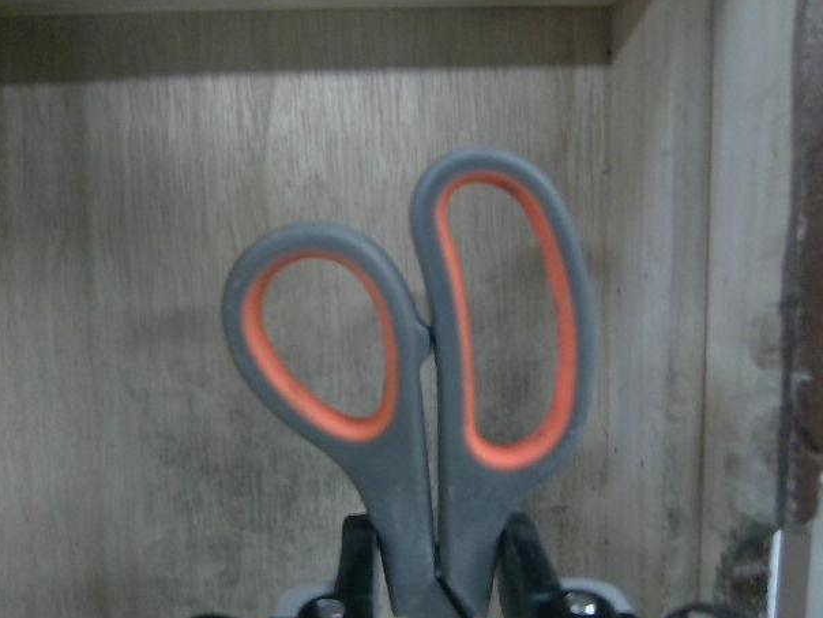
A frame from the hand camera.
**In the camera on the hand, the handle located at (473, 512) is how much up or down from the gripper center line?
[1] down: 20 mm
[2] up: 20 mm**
2

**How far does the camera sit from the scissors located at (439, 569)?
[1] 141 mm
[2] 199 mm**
1

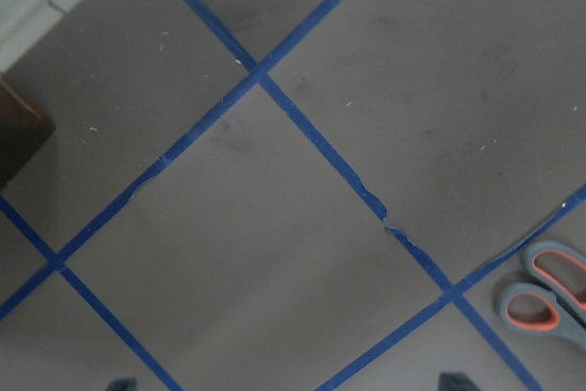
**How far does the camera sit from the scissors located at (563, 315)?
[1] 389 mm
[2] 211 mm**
1

